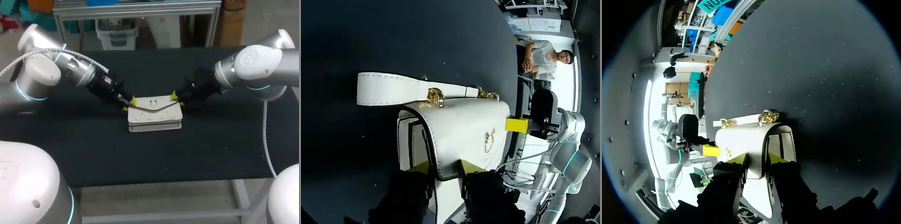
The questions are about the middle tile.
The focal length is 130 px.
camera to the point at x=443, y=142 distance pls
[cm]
About 9.0cm
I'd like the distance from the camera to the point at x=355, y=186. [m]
About 0.081m
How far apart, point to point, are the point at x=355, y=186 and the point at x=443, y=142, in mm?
About 102mm
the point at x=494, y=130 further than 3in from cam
Yep
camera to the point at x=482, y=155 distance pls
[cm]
About 14.2cm
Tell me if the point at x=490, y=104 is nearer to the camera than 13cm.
Nope
